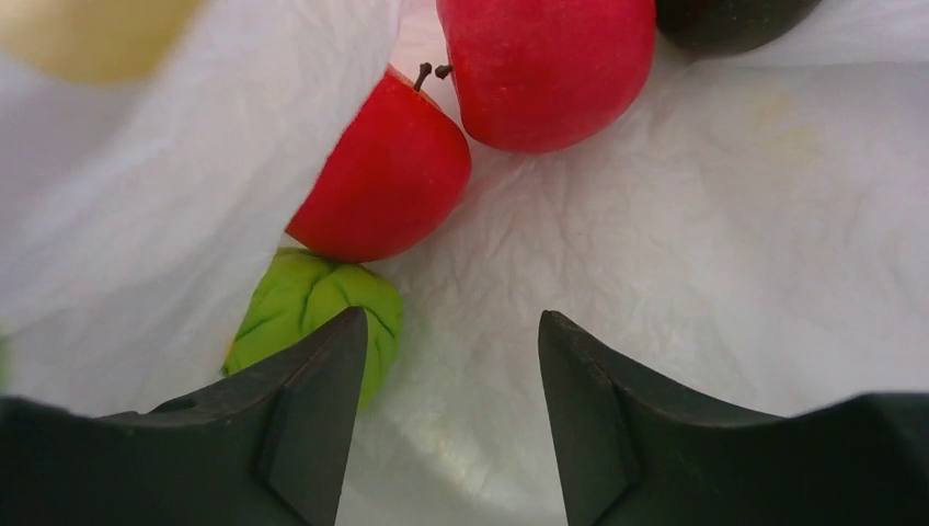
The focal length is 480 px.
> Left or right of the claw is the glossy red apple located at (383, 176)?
Left
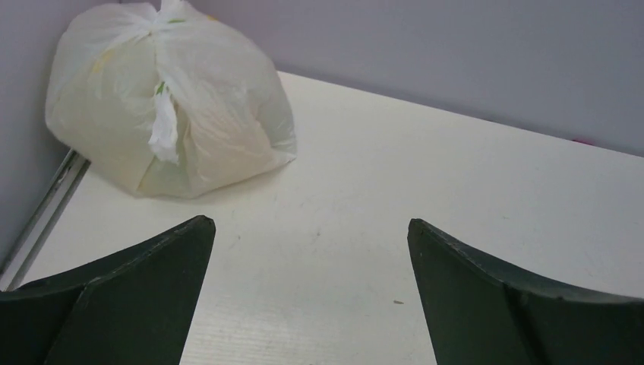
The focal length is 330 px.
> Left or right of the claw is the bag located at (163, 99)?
Left
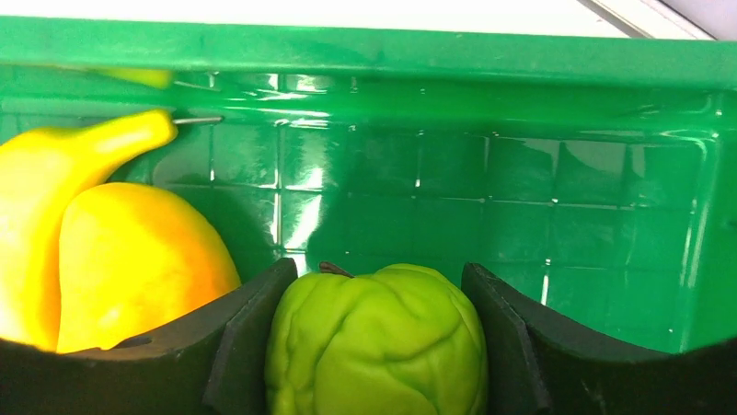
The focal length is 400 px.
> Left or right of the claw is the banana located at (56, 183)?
Left
